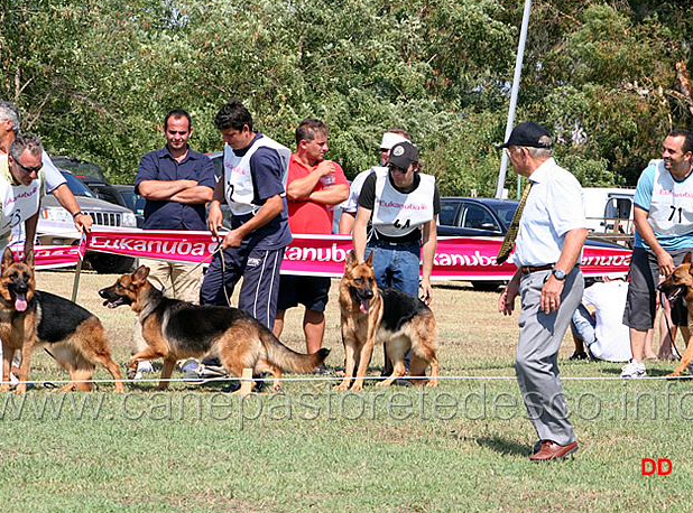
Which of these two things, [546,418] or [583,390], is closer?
[546,418]

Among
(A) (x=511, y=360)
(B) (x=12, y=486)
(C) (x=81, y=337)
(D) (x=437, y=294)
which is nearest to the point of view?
(B) (x=12, y=486)

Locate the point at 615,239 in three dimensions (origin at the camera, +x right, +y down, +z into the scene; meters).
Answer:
(6.03, -0.39, 41.79)

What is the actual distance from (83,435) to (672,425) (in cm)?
400

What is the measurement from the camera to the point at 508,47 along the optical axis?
7912 centimetres

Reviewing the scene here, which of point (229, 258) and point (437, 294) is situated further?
point (437, 294)

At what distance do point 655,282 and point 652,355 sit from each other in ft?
9.50

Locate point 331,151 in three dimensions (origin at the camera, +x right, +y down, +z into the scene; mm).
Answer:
(-456, -3161, 56099)

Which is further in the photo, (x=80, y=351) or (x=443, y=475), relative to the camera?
(x=80, y=351)

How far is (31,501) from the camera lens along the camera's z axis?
848cm

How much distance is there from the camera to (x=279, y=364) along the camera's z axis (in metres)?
13.8

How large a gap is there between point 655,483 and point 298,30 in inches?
1868

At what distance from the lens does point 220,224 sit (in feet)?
49.1

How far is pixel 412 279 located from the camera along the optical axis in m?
15.8

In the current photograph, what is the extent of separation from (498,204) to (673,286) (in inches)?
780

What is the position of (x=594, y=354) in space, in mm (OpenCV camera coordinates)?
(2588, 1022, 19388)

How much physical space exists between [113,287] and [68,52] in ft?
117

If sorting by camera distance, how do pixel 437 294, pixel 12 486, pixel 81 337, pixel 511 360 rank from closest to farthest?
pixel 12 486, pixel 81 337, pixel 511 360, pixel 437 294

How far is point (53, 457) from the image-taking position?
995 cm

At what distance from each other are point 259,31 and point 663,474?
4313 centimetres

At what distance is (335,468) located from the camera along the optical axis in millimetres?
9834

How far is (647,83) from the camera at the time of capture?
6995cm

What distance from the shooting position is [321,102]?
182ft
